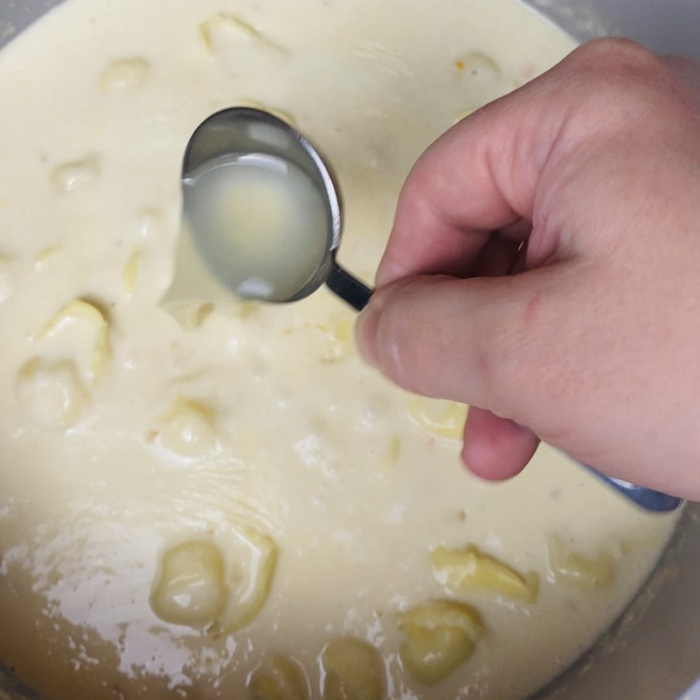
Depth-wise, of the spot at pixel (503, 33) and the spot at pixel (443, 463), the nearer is the spot at pixel (443, 463).
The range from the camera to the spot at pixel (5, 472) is 0.27 metres.
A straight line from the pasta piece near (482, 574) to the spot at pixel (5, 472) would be 0.12 metres long.
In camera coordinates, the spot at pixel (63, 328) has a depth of 0.28 metres.
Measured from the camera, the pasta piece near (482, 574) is 0.27 metres away.
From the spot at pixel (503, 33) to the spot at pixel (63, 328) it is 0.16 metres.
